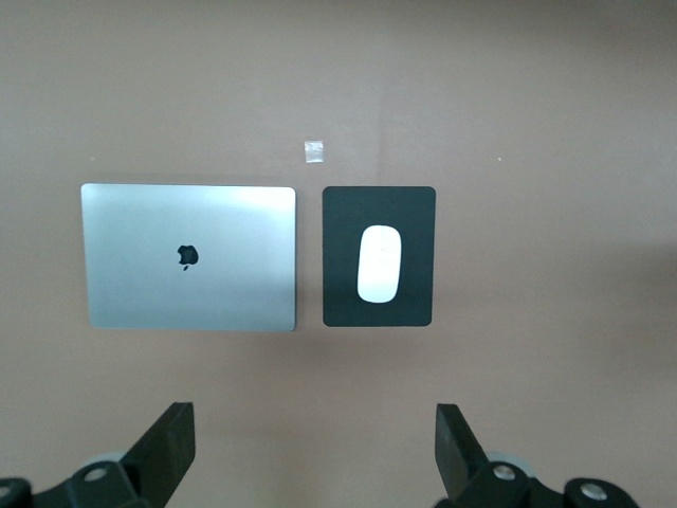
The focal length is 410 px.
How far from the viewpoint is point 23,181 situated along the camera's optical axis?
22.86 inches

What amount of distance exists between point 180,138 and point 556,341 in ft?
2.077

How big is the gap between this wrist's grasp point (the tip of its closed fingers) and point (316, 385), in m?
0.485

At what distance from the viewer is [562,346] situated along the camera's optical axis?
2.054ft

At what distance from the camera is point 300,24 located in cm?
55.5

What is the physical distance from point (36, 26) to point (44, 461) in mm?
644

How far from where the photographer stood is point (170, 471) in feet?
0.432

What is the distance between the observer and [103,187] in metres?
0.575

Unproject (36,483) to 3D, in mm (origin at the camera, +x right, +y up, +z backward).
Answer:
(-484, -356, -647)

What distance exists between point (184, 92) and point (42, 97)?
0.197 m

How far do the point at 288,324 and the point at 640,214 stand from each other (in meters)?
0.543

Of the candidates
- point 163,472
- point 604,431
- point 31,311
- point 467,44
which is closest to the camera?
point 163,472

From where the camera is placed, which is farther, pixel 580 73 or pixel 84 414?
pixel 84 414

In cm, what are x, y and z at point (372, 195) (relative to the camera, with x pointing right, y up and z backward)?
(4.5, 9.1, -58.9)

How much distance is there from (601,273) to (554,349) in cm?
13.4

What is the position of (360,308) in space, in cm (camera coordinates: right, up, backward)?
(2.7, -7.4, -61.3)

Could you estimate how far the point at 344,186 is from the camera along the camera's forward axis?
587 millimetres

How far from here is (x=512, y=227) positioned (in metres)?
0.598

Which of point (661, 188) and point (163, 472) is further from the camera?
point (661, 188)

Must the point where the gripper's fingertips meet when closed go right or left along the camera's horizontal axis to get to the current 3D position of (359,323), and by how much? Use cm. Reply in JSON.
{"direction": "right", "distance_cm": 3.6}

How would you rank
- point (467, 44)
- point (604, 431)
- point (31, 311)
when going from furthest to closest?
point (604, 431)
point (31, 311)
point (467, 44)

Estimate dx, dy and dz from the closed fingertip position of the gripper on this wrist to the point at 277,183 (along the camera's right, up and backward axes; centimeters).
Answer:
(-8.1, 16.9, -42.1)

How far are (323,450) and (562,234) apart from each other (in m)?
0.492

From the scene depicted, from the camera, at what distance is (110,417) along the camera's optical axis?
0.634 m

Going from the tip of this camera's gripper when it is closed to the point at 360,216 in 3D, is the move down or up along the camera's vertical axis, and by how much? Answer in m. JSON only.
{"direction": "up", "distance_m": 0.123}

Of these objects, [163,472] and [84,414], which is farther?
[84,414]

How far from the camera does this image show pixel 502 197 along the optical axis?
0.592m
